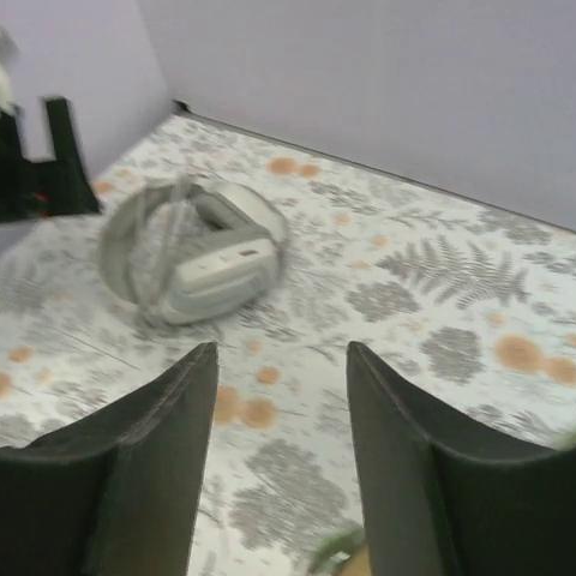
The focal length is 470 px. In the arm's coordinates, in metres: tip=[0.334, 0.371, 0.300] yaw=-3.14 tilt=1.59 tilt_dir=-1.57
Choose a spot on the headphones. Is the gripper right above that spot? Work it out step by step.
Headphones: at (227, 267)
Spot straight below the gripper: (346, 552)
Offset right in the image ≈ -0.083 m
Offset up in the image ≈ 0.214 m
Image right, in the arm's axes = (cos(yaw), sin(yaw)) = (cos(-3.14), sin(-3.14)) = (-1.000, -0.002)
Image up, in the arm's axes = (-sin(yaw), cos(yaw)) = (0.002, -1.000)
Move = offset right × image right + offset up × image up = -0.083 × (-1.000, -0.002) + 0.214 × (0.002, -1.000) = (0.083, -0.214) m
Goal = tip + move = (0.334, 0.371) + (0.083, -0.214) = (0.417, 0.157) m
Length of the move = √(0.083² + (-0.214)²) = 0.230 m
Lined up (within 0.02 m)? 0.230 ≥ 0.02, so no
